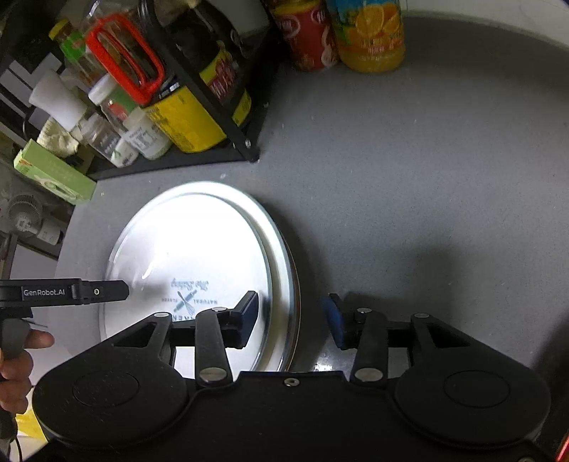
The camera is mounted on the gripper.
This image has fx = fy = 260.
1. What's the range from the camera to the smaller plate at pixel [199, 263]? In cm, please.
It's roughly 19.1 cm from the lens.
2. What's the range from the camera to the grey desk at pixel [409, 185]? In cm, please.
It's roughly 19.9 cm from the lens.
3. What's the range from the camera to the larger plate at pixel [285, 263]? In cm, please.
It's roughly 15.6 cm from the lens.
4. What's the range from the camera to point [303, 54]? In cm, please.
It's roughly 26.3 cm from the lens.
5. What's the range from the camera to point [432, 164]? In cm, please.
It's roughly 19.8 cm from the lens.
